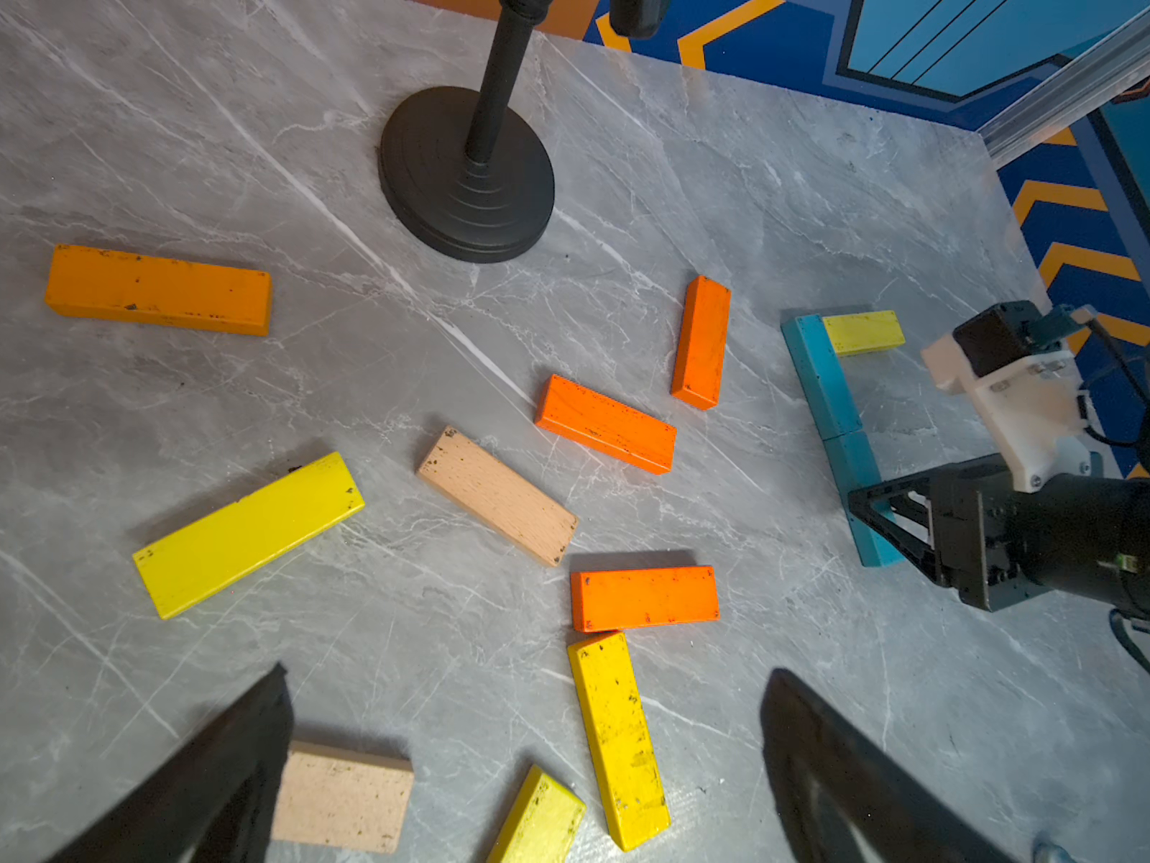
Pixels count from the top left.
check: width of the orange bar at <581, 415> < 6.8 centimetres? yes
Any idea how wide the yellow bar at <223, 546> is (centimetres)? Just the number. 2.9
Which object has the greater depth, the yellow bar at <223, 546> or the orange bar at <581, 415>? orange bar
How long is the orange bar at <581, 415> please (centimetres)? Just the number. 9.0
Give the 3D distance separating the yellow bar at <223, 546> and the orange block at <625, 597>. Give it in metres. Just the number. 0.200
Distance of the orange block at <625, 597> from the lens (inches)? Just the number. 10.6
